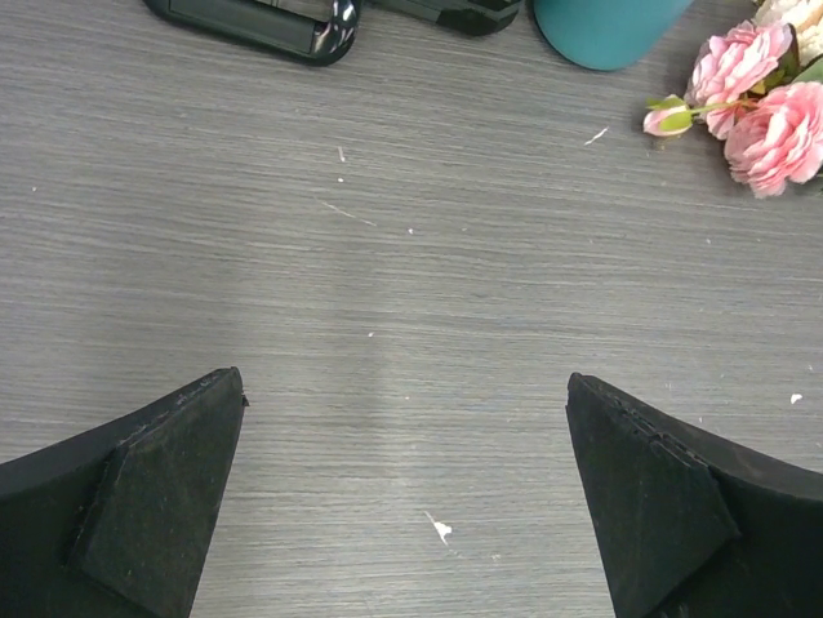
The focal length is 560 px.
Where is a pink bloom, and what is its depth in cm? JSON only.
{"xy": [783, 138], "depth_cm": 37.0}
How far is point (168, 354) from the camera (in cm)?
32.5
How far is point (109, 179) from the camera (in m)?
0.333
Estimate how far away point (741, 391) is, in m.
0.398
